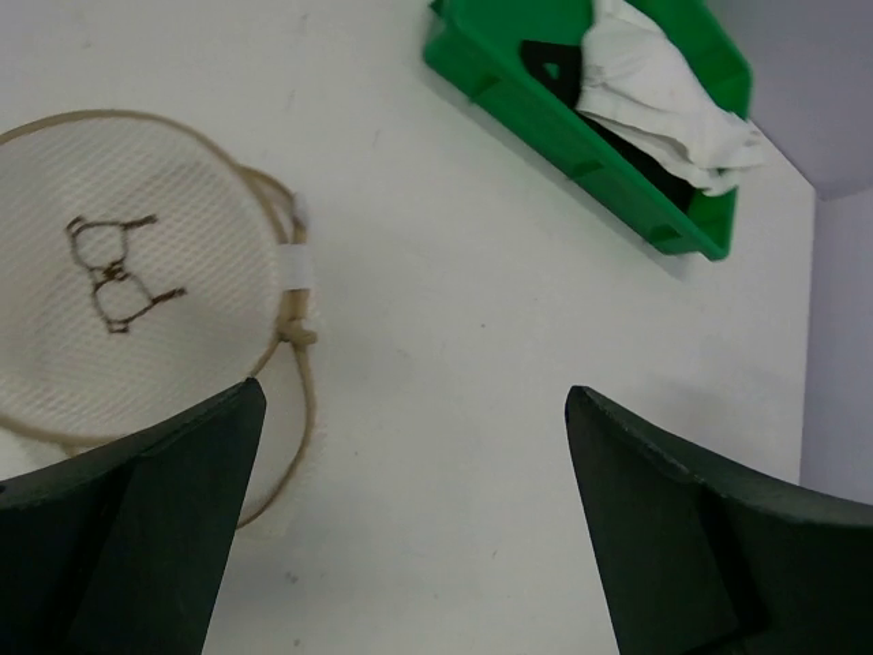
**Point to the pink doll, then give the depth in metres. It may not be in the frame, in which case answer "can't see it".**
can't see it

